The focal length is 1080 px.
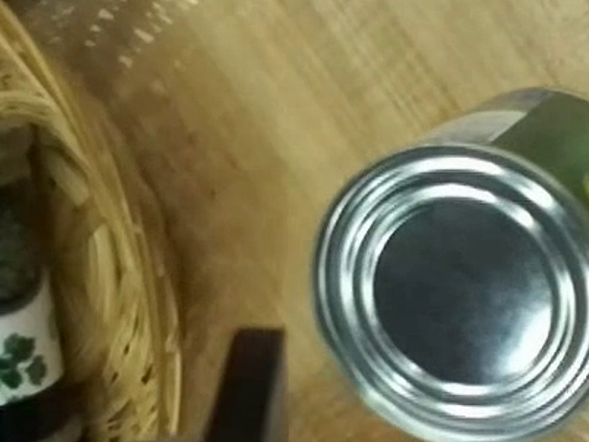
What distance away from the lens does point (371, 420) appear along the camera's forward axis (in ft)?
1.071

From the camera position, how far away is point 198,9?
32.0cm

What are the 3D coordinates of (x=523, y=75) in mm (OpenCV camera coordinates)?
(60, -38, 277)

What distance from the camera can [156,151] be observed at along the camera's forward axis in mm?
339

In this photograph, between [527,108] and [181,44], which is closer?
[527,108]

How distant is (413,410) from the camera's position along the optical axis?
0.736 feet

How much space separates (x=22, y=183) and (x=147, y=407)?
0.262ft

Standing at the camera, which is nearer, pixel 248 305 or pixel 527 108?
pixel 527 108

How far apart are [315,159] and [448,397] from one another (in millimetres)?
111

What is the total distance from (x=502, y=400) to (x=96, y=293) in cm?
18.1

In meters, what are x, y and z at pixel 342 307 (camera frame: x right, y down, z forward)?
(0.010, 0.018, 0.228)

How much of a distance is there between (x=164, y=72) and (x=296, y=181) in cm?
5.3

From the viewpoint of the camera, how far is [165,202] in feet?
1.123

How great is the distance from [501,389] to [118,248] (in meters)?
0.166

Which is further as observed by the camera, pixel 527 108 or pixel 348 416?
pixel 348 416

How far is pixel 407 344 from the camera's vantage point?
221mm

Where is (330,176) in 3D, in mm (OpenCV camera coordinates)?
(11, -13, 312)

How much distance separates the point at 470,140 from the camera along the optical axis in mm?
215

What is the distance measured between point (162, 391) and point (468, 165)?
13.0 cm

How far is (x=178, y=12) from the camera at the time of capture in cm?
32.2

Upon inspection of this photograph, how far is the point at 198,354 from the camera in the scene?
0.352 meters
